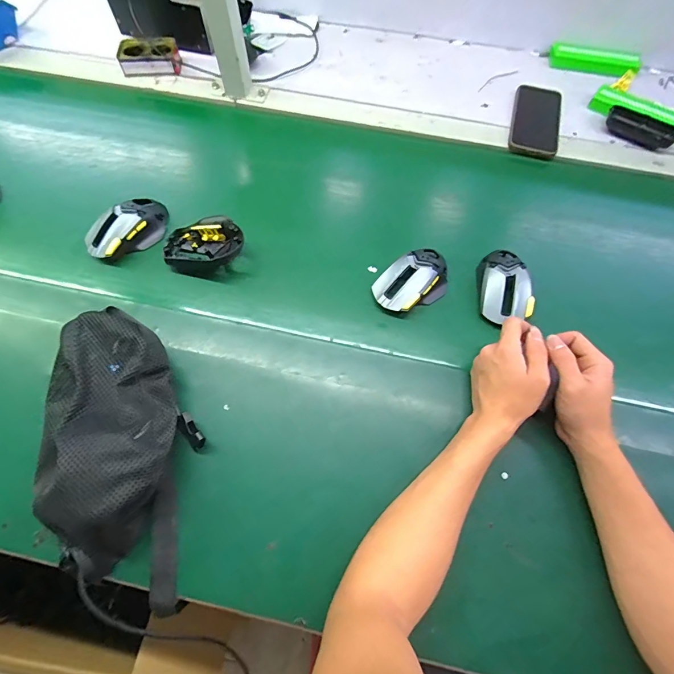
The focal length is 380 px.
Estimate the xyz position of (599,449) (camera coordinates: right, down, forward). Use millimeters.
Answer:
(262, 113, 381)

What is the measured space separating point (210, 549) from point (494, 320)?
42.3 cm

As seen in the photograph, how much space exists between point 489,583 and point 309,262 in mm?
665

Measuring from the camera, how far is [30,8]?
751 mm

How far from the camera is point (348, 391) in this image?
0.473m

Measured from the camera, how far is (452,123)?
0.646 meters

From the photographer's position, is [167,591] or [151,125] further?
[151,125]

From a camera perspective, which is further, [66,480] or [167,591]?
[167,591]

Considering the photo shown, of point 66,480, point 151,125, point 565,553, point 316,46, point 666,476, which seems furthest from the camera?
point 316,46

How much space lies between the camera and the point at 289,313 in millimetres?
860

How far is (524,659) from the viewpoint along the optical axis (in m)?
0.367

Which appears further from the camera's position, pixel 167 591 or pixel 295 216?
pixel 295 216

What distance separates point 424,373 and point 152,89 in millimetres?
661

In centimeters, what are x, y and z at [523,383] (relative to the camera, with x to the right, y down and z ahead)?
(19.2, 4.8, 39.4)

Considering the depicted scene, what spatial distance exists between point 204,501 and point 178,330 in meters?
0.210

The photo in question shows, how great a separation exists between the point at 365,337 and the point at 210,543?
60.3 cm

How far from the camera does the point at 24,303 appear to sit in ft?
1.634

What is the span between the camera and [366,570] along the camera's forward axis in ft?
1.104

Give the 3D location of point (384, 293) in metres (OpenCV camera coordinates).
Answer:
(0.062, -0.057, 0.496)

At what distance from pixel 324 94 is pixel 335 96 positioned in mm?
20

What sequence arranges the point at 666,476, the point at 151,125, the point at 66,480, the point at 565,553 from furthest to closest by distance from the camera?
the point at 151,125 → the point at 666,476 → the point at 565,553 → the point at 66,480

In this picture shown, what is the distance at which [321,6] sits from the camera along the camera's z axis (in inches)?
29.57

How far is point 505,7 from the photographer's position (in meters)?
0.692
